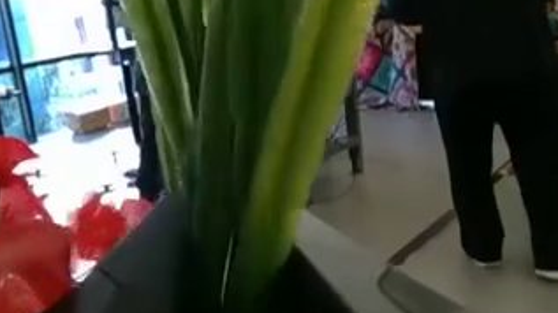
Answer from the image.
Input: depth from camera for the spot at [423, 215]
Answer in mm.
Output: 3047 millimeters
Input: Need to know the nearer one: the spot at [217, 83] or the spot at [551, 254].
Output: The spot at [217, 83]
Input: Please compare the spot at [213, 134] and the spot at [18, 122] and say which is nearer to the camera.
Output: The spot at [213, 134]
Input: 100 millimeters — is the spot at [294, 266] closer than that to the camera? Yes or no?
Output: Yes
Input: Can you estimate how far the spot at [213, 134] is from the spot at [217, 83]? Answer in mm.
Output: 8 millimeters
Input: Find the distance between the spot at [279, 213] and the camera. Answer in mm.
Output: 83 millimeters
